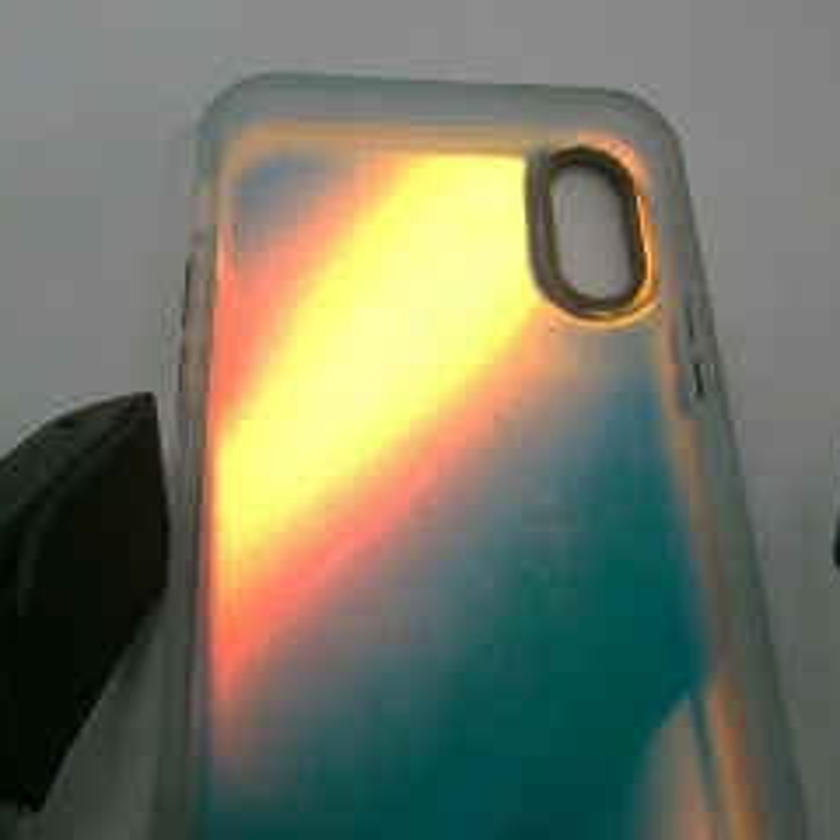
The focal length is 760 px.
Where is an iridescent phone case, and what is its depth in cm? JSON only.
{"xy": [453, 509], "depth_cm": 10.4}
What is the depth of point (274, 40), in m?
0.129
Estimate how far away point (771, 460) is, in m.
0.113
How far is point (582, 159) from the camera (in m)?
0.128
